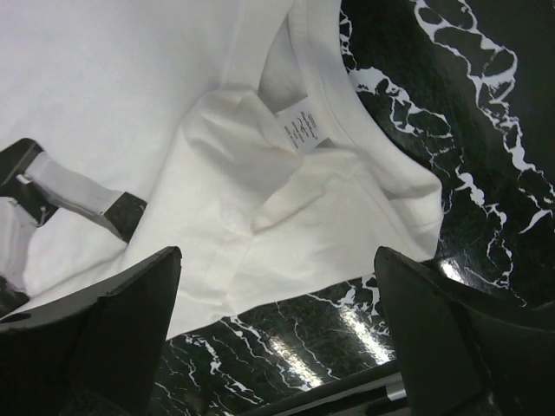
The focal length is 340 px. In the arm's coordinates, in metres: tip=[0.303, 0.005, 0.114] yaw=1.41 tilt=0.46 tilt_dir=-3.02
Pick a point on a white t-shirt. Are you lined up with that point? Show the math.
White t-shirt: at (153, 97)
Spot straight below the gripper: (298, 178)
Offset right in the image ≈ -0.097 m
Offset up in the image ≈ 0.056 m
Image right, in the arm's axes = (cos(yaw), sin(yaw)) = (cos(1.41), sin(1.41)) = (0.160, 0.987)
Image up, in the arm's axes = (-sin(yaw), cos(yaw)) = (-0.987, 0.160)
Move = offset right × image right + offset up × image up = -0.097 × (0.160, 0.987) + 0.056 × (-0.987, 0.160) = (-0.071, -0.087) m
Goal = tip + move = (0.303, 0.005) + (-0.071, -0.087) = (0.232, -0.082) m
Distance to move = √((-0.071)² + (-0.087)²) = 0.112 m
Lined up (within 0.02 m)? 0.112 ≥ 0.02, so no
